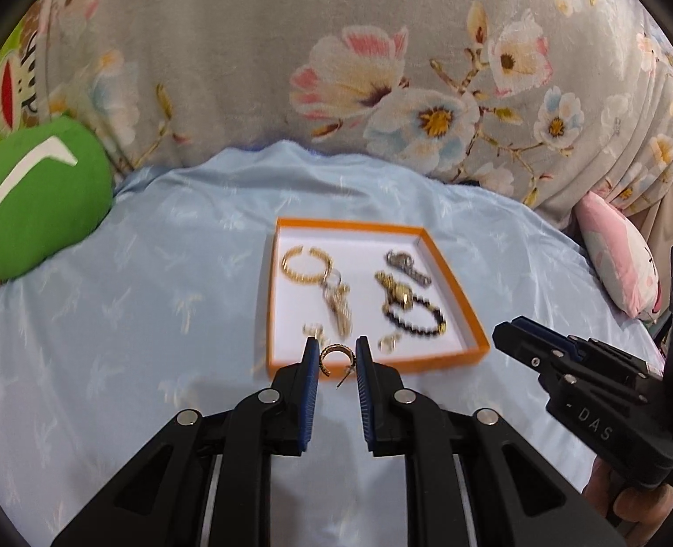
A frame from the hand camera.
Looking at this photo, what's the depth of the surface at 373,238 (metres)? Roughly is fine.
0.37 metres

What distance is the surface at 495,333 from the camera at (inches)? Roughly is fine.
6 inches

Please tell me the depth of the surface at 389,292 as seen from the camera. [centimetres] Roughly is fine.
30 centimetres

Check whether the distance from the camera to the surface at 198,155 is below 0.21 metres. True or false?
false

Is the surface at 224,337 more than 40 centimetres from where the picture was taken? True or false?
false

